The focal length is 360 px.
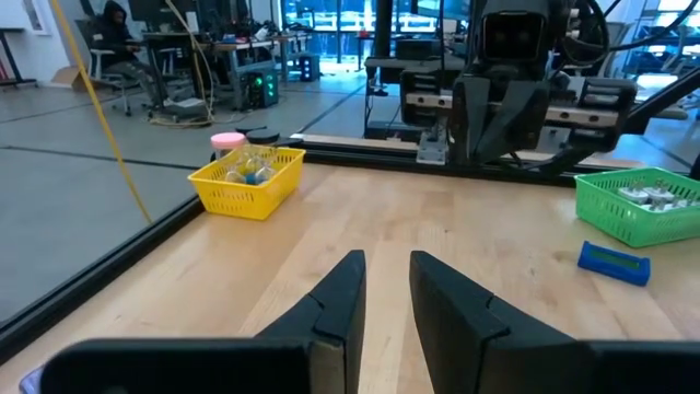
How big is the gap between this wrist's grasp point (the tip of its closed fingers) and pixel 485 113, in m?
0.209

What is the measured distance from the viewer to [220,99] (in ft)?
14.567

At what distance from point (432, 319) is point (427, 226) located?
0.395 meters

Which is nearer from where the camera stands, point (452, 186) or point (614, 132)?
point (614, 132)

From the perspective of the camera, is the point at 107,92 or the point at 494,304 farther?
the point at 107,92

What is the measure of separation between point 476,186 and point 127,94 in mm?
5394

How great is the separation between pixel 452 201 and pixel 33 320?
49.1 centimetres

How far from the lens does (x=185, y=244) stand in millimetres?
425

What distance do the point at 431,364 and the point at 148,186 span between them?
291.4cm

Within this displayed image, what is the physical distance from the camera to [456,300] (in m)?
0.072

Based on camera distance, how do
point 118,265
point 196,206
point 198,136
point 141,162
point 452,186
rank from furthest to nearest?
point 198,136 > point 141,162 > point 452,186 > point 196,206 > point 118,265

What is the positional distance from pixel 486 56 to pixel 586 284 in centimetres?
25.5

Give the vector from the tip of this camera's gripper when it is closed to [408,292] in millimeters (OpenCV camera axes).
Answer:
(46, 72, 245)

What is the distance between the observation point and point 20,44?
5.014m

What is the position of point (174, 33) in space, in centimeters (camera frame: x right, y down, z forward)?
(-183.7, -172.8, 361.4)

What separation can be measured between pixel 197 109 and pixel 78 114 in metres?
1.747

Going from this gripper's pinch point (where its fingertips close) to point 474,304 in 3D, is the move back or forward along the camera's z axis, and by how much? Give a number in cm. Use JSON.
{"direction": "back", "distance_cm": 3.9}

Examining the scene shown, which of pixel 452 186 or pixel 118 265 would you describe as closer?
pixel 118 265

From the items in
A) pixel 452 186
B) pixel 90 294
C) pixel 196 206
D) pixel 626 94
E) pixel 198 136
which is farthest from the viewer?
pixel 198 136

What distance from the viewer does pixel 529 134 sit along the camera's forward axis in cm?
28.7

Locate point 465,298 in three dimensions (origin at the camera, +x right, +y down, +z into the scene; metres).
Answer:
(0.023, 0.020, 0.074)

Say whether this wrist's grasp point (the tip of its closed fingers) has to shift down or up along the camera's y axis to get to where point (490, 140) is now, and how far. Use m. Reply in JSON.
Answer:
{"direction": "up", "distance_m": 0.063}

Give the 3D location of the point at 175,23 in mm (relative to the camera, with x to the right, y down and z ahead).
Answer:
(-1857, -1860, 3673)

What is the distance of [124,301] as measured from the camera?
0.337 metres

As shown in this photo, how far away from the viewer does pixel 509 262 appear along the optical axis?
0.398 m

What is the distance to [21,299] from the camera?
1516 mm

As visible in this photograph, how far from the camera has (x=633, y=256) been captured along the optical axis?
0.378 m
